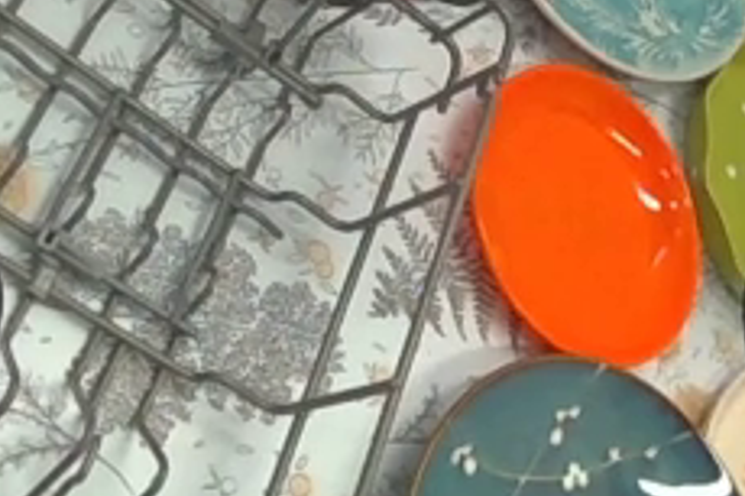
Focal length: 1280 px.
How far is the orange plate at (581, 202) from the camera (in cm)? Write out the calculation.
Real size ≈ 14.5 cm
Edges: (586, 72), (586, 358)
Apparent size = 358 - 72 = 286 px
Distance from the camera = focal length * real size / apparent size = 1280 * 14.5 / 286 = 64.9 cm
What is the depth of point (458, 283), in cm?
57.4
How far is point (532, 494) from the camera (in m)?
0.547
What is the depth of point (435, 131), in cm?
59.6
